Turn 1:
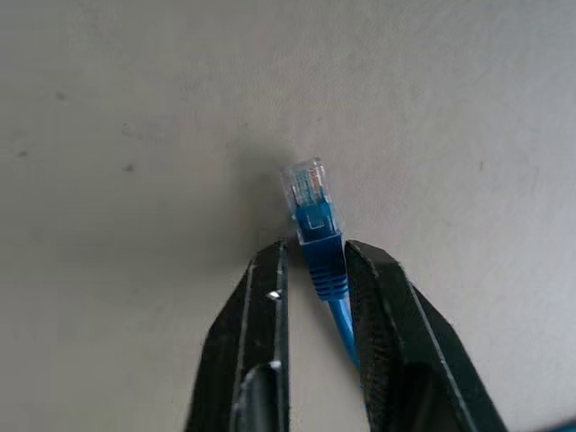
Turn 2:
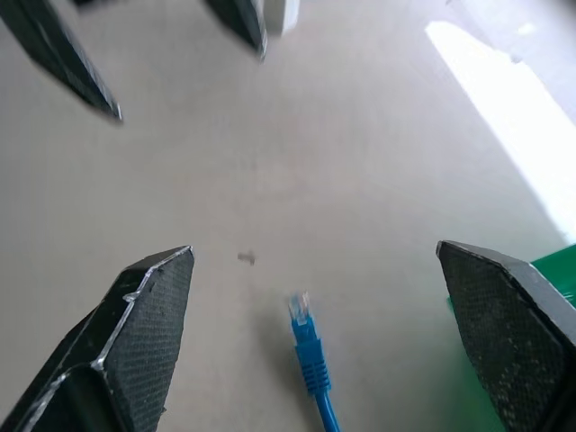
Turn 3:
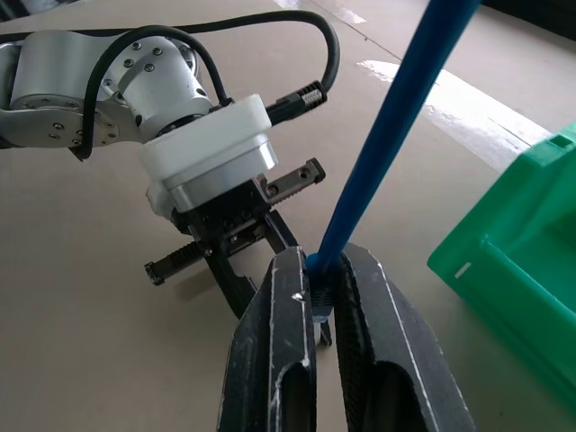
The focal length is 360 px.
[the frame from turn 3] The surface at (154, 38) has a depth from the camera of 19 cm.
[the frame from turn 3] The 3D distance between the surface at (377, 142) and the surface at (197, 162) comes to 10 cm.
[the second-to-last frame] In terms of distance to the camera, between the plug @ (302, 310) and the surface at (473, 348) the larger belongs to the plug @ (302, 310).
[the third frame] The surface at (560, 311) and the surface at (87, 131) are 26 cm apart.
